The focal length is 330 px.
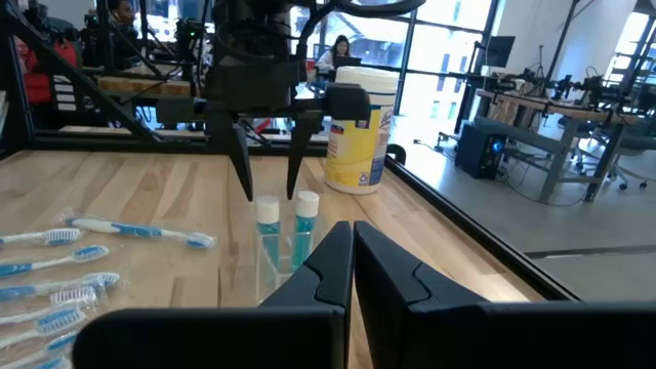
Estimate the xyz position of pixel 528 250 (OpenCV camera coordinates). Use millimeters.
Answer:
(1293, 448, 2110)

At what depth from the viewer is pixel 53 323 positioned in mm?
268

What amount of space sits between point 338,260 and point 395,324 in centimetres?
1.8

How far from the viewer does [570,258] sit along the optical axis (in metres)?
2.071

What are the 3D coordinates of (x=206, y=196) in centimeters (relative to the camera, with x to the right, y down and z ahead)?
(-18.8, 2.4, 52.0)

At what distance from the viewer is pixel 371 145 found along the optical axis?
558mm

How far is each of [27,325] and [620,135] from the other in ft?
12.345

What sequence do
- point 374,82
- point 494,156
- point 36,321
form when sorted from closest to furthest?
point 36,321 → point 374,82 → point 494,156

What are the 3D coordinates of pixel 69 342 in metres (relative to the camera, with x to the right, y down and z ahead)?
(-0.200, 0.126, 0.256)

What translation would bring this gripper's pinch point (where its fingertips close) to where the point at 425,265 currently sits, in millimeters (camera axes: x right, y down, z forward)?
(12, 1, -35)

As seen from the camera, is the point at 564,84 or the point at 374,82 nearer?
the point at 374,82

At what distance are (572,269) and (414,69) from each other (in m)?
3.731

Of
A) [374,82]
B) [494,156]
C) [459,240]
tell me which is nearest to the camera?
[459,240]

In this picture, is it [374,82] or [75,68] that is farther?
[75,68]

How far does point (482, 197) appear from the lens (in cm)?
284.9

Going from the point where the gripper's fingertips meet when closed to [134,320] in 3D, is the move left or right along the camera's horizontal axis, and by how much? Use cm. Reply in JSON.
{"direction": "left", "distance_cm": 3.0}

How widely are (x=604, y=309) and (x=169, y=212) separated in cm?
49.3

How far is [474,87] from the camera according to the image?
3921 millimetres

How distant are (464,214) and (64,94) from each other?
5.817 feet

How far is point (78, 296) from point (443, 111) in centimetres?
544.0

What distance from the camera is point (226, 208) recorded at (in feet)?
1.614

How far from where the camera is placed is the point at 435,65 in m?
4.992

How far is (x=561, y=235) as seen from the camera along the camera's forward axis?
2.354m

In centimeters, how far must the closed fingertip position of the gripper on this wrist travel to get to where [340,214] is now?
40.7

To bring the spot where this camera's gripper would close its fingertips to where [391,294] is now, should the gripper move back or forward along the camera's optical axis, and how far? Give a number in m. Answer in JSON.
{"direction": "back", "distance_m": 0.041}

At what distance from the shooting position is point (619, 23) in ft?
10.542

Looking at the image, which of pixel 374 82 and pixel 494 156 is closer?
pixel 374 82
